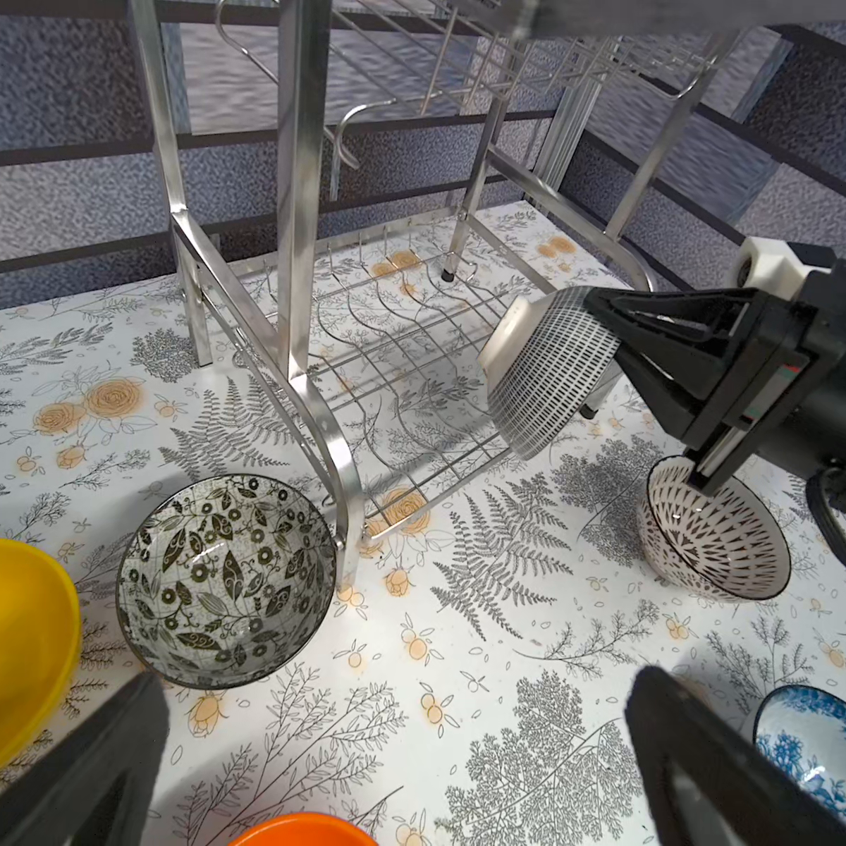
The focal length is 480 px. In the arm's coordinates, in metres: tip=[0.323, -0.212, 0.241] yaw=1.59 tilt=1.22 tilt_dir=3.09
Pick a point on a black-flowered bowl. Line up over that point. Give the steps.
Black-flowered bowl: pixel (228, 565)
Spot straight below the gripper: (315, 813)
Error right in the picture ~ -0.073 m
Error up in the picture ~ 0.120 m
Picture right, in the arm's axes = (cos(yaw), sin(yaw)) = (cos(1.59), sin(1.59)) = (-0.019, 1.000)
Picture up, in the arm's axes = (-sin(yaw), cos(yaw)) = (-1.000, -0.019)
Move = error right * picture right + error up * picture up = -0.073 * (-0.019, 1.000) + 0.120 * (-1.000, -0.019) = (-0.119, -0.075) m
Goal = tip + move = (0.323, -0.212) + (-0.119, -0.075) = (0.204, -0.287) m
Distance to move = sqrt((-0.119)**2 + (-0.075)**2) = 0.141 m
Lined up already (within 0.02 m)? 0.141 >= 0.02, so no
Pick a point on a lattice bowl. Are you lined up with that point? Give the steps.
Lattice bowl: pixel (717, 548)
Spot straight below the gripper: (315, 813)
Error right in the picture ~ 0.322 m
Error up in the picture ~ 0.171 m
Picture right, in the arm's axes = (cos(yaw), sin(yaw)) = (cos(1.59), sin(1.59)) = (-0.019, 1.000)
Picture up, in the arm's axes = (-sin(yaw), cos(yaw)) = (-1.000, -0.019)
Move = error right * picture right + error up * picture up = 0.322 * (-0.019, 1.000) + 0.171 * (-1.000, -0.019) = (-0.177, 0.319) m
Goal = tip + move = (0.323, -0.212) + (-0.177, 0.319) = (0.146, 0.107) m
Distance to move = sqrt((-0.177)**2 + 0.319**2) = 0.365 m
Lined up (within 0.02 m)? 0.365 >= 0.02, so no
